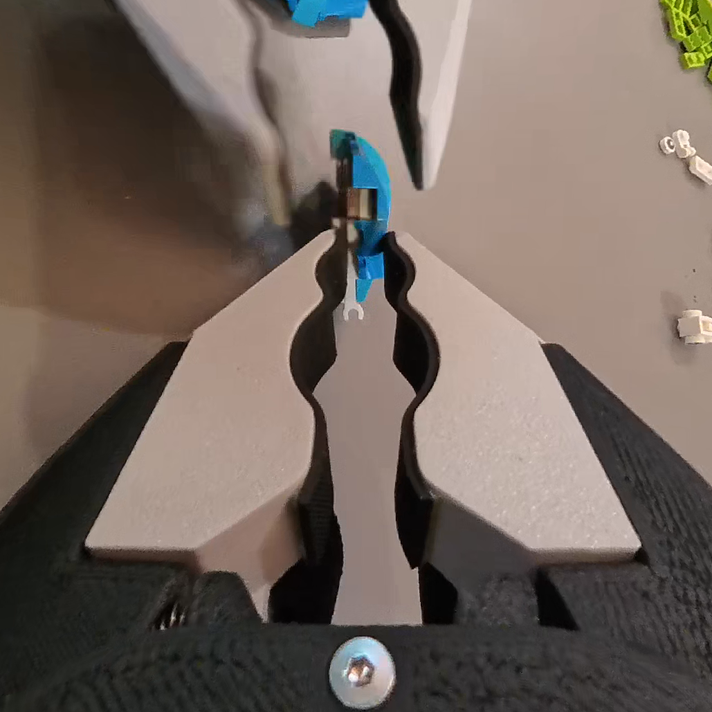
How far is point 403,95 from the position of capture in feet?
0.419

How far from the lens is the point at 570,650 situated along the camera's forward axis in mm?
55

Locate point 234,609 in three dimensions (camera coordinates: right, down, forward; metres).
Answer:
(-0.013, 0.026, 0.062)

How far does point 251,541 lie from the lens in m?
0.071

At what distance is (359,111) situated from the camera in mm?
182

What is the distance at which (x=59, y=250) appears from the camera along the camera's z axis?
137 millimetres

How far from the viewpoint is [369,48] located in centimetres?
18.6

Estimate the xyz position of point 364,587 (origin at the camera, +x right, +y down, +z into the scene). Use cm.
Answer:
(0.3, 6.3, 16.6)

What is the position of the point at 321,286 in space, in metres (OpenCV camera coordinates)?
(-0.007, -0.015, 0.114)

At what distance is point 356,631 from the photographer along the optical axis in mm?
57

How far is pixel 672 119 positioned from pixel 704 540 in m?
0.272

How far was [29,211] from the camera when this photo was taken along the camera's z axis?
5.31 inches

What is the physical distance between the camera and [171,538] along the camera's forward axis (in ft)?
0.227

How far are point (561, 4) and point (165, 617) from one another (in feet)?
0.926
